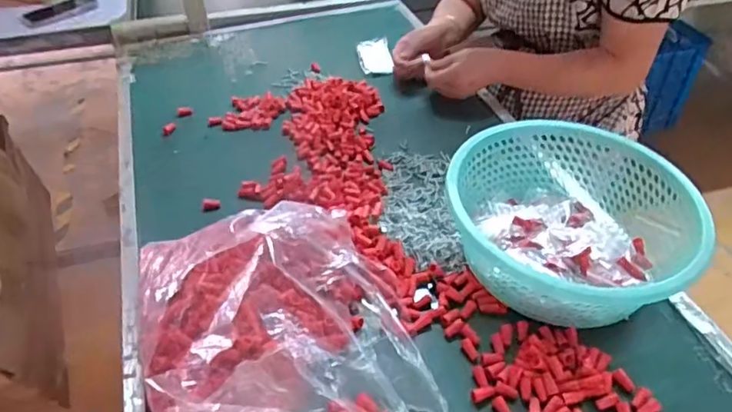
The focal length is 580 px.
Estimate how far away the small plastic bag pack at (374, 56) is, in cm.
108.6
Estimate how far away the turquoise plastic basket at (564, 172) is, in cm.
66.8
